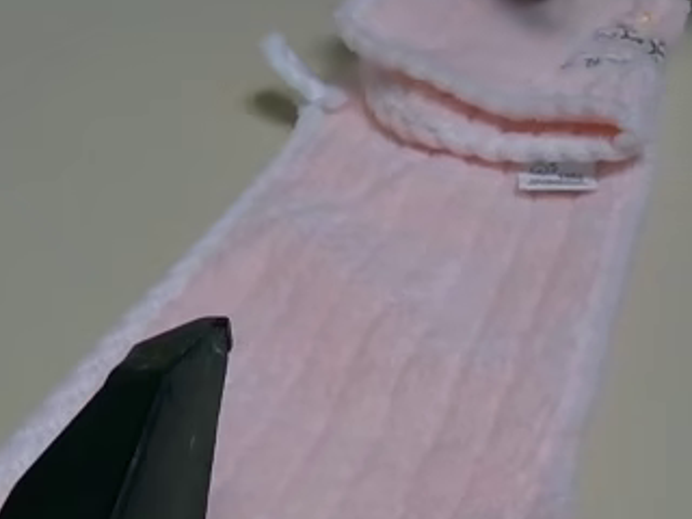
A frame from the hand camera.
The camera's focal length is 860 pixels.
[request] If you stretched a string from the white tag at <561, 182> straight to the cloth at <411, 386>, how long would it be?
Options: 5.1 centimeters | 10.4 centimeters
[reply] 10.4 centimeters
[request] Depth estimate for the white tag at <561, 182>, please.
Options: 6.6 centimeters | 17.3 centimeters | 10.7 centimeters | 27.9 centimeters
[reply] 27.9 centimeters
[request] Depth estimate for point <24, 37>, please.
Options: 40.0 centimeters | 81.7 centimeters | 19.6 centimeters
[reply] 40.0 centimeters
[request] What's the depth of the cloth at <411, 386> in this frame?
Options: 21.2 centimeters | 30.2 centimeters | 43.0 centimeters
[reply] 21.2 centimeters
[request] Give the range difference of point <381, 331> relative to point <141, 517>.
Options: 14.3 centimeters | 47.5 centimeters | 26.0 centimeters
[reply] 14.3 centimeters
[request] Tell me: point <494, 161> or point <437, 347>, which is nearer the camera?
Options: point <494, 161> | point <437, 347>
[reply] point <437, 347>
[request] Camera distance of point <621, 295>?
Options: 13.4 centimeters | 46.2 centimeters | 24.9 centimeters
[reply] 24.9 centimeters
[request] What's the depth to point <675, 353>?
Options: 16.4 centimeters | 23.1 centimeters | 11.6 centimeters
[reply] 23.1 centimeters
